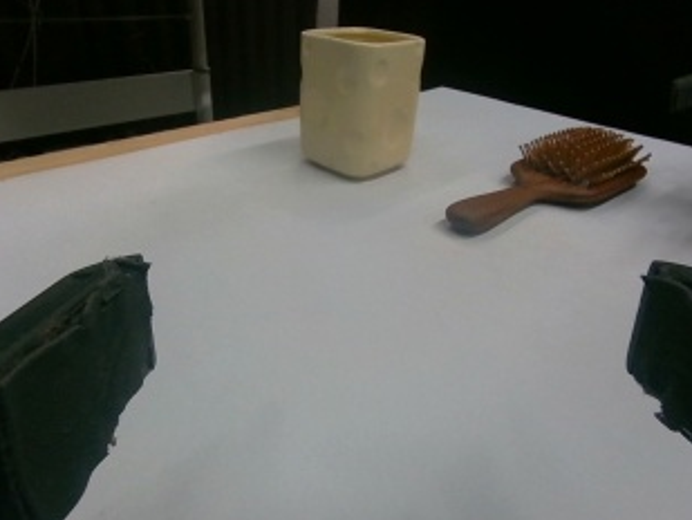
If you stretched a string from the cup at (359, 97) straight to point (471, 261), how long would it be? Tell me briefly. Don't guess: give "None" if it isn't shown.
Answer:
Straight-line distance, the cup at (359, 97) to point (471, 261): 15.5 cm.
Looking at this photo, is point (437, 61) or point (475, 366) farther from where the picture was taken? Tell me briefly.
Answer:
Between point (437, 61) and point (475, 366), the one lying at greater depth is point (437, 61).
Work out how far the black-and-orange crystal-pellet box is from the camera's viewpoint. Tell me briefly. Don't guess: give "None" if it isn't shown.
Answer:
None
